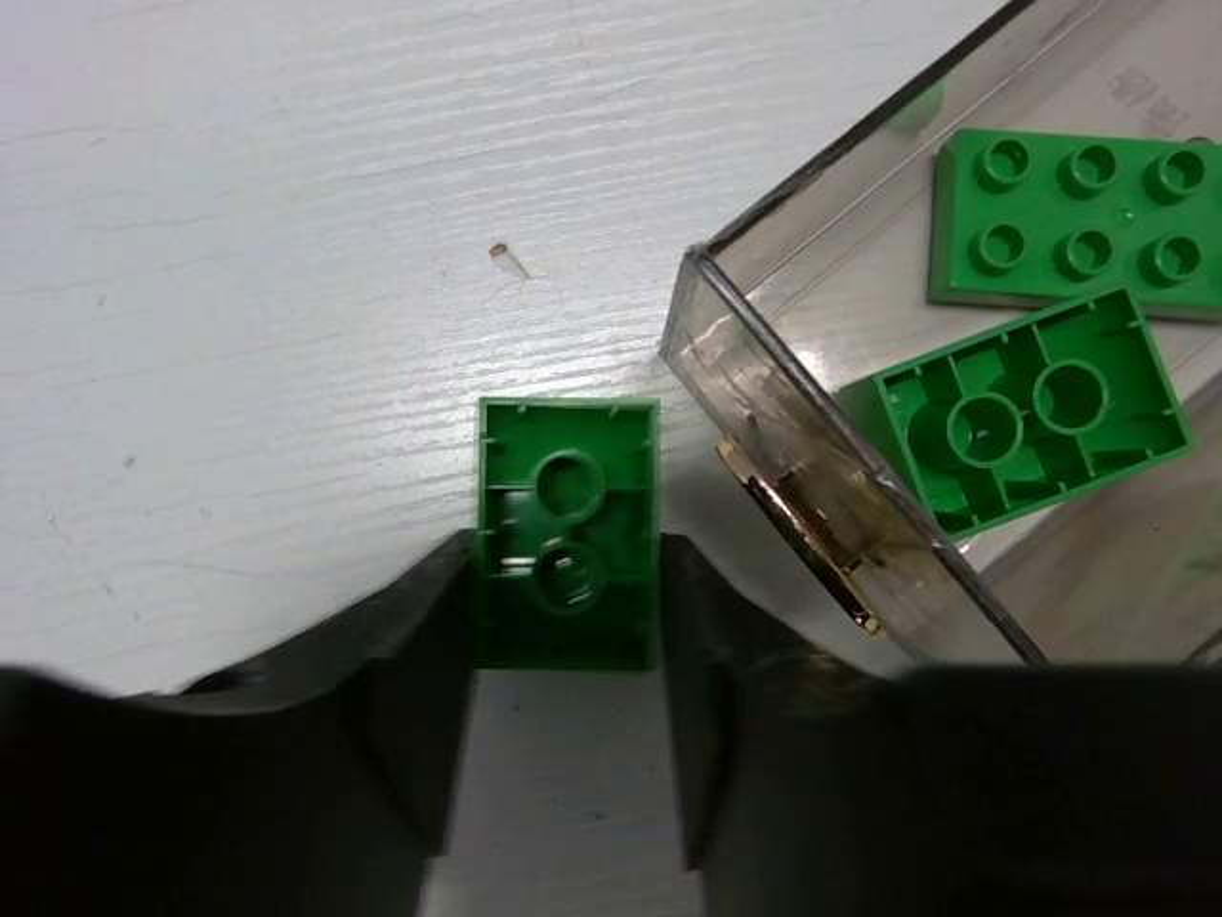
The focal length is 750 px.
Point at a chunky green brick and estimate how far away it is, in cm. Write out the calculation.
Position in the image: (1051, 405)
Opposite edges: (982, 334), (1048, 505)
Apparent size = √((1048 − 982)² + (505 − 334)²) = 183 px
Physical size ≈ 3.0 cm
Depth = focal length × physical size ÷ apparent size = 750 × 3.0 ÷ 183 = 12.3 cm
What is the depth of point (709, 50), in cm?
15.2
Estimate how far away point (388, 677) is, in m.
0.087
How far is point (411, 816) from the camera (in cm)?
9.8
